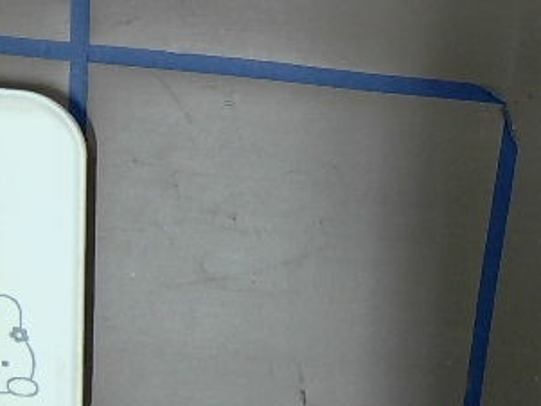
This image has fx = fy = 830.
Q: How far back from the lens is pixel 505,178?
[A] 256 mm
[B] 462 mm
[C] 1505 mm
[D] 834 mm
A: [B] 462 mm
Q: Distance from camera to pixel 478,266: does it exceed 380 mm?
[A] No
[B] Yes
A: [B] Yes
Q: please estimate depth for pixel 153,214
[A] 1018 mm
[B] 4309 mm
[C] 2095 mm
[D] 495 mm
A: [D] 495 mm
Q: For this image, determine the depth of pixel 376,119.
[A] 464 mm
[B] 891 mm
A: [A] 464 mm
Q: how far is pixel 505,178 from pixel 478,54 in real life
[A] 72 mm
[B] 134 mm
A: [A] 72 mm
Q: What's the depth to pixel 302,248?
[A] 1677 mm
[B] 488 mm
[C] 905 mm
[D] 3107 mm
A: [B] 488 mm
